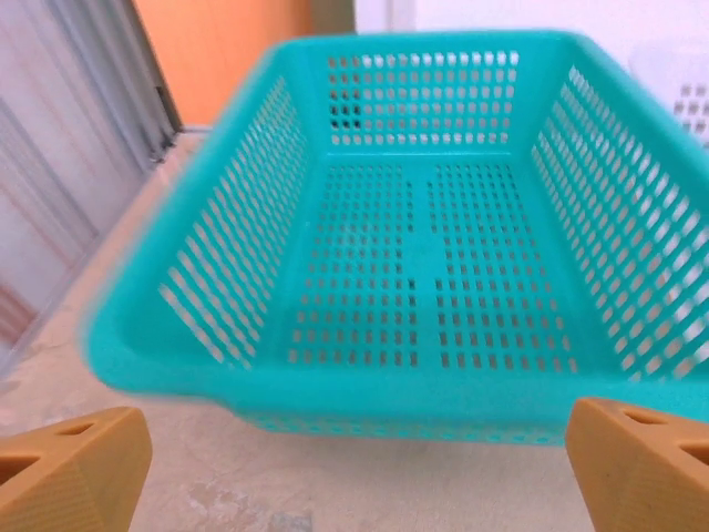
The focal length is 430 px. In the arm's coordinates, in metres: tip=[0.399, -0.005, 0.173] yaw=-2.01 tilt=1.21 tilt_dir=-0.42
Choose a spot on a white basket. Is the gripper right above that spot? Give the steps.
White basket: pixel (672, 69)
Where the gripper would land: below the image
Error right in the image ~ 0.240 m
Error up in the image ~ 0.293 m
Image right, in the arm's axes = (cos(yaw), sin(yaw)) = (cos(-2.01), sin(-2.01)) = (-0.425, -0.905)
Image up, in the arm's axes = (-sin(yaw), cos(yaw)) = (0.905, -0.425)
Move = error right * image right + error up * image up = 0.240 * (-0.425, -0.905) + 0.293 * (0.905, -0.425) = (0.163, -0.342) m
Target = tip + move = (0.399, -0.005) + (0.163, -0.342) = (0.562, -0.347) m
Distance to move = sqrt(0.163**2 + (-0.342)**2) = 0.379 m
Lined up (within 0.02 m)? 0.379 >= 0.02, so no
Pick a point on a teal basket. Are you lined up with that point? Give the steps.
Teal basket: pixel (439, 237)
Where the gripper would land: below the image
Error right in the image ~ 0.060 m
Error up in the image ~ 0.207 m
Image right, in the arm's axes = (cos(yaw), sin(yaw)) = (cos(-2.01), sin(-2.01)) = (-0.425, -0.905)
Image up, in the arm's axes = (-sin(yaw), cos(yaw)) = (0.905, -0.425)
Move = error right * image right + error up * image up = 0.060 * (-0.425, -0.905) + 0.207 * (0.905, -0.425) = (0.162, -0.142) m
Target = tip + move = (0.399, -0.005) + (0.162, -0.142) = (0.561, -0.147) m
Distance to move = sqrt(0.162**2 + (-0.142)**2) = 0.215 m
Lined up (within 0.02 m)? 0.215 >= 0.02, so no
